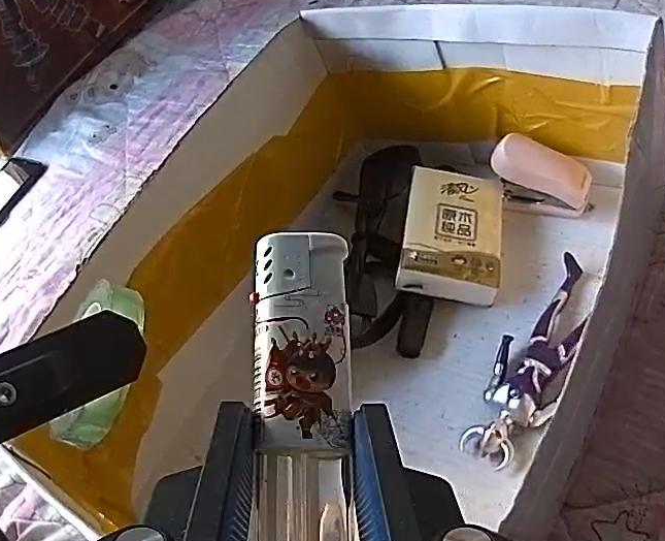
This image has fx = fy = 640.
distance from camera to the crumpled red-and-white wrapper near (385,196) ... No crumpled red-and-white wrapper visible
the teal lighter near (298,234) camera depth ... Not in frame
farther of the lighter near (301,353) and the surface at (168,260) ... The surface at (168,260)
